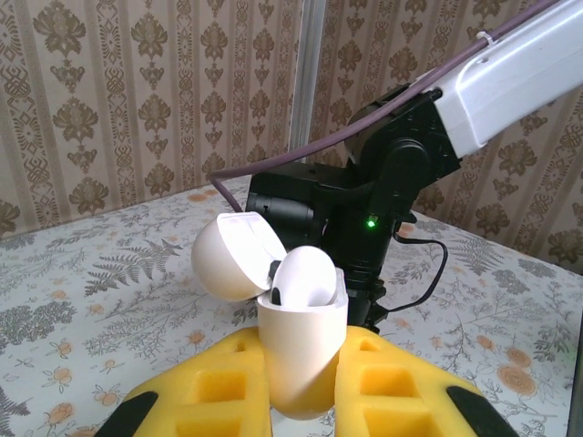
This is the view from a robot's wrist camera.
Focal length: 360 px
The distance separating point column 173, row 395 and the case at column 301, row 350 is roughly 2.8 centimeters.
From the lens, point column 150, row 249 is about 55.2 centimeters away.
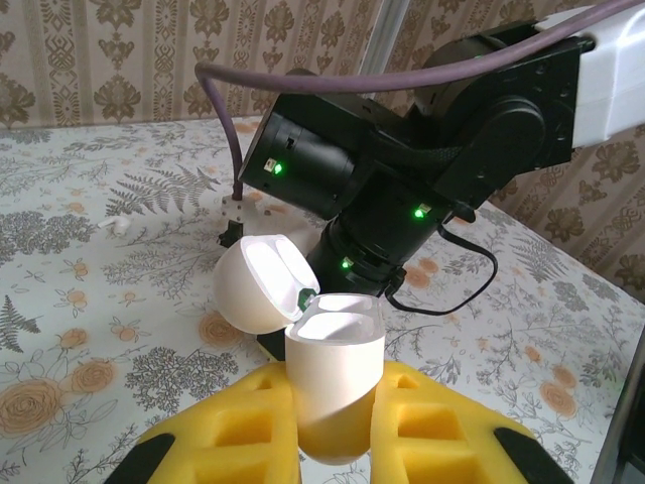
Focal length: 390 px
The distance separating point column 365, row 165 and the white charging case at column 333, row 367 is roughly 15.8 centimeters.
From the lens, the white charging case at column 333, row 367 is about 7.4 centimeters away.
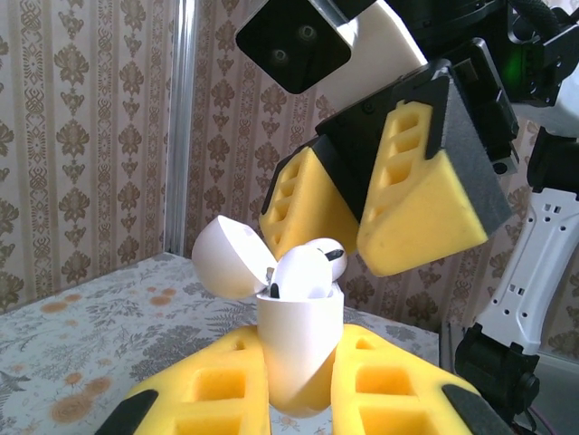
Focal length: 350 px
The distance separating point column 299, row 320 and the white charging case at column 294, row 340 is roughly 0.5 centimeters.
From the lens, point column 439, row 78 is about 12.6 centimeters away.
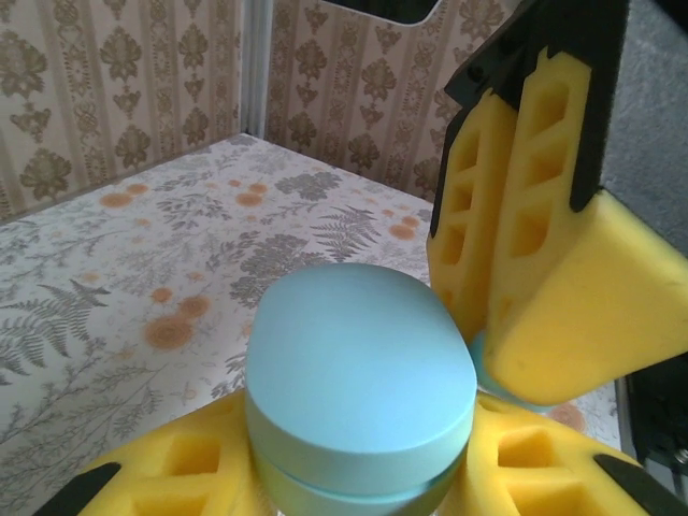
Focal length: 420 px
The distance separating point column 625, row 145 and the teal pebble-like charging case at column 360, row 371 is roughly 5.2 centimeters.
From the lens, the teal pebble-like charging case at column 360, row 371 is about 6.4 centimeters away.
